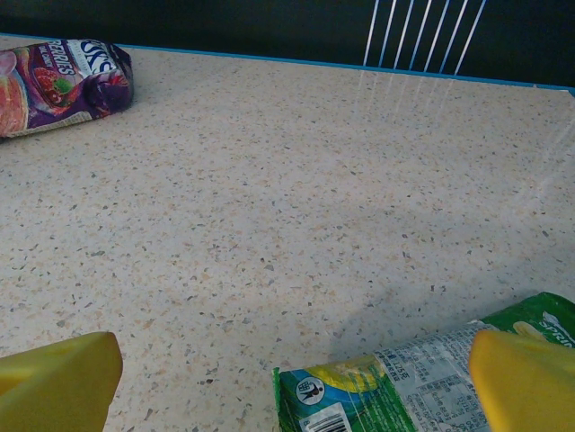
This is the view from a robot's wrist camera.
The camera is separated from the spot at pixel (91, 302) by 7.2 in.
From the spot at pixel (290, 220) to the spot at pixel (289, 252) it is 1.1 in.
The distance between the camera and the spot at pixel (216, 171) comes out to 10.3 in.
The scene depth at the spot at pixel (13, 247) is 8.1 in.
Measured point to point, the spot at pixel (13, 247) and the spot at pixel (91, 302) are 2.7 in apart.
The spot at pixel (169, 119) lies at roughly 12.0 in from the camera.
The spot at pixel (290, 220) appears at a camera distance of 9.1 in.
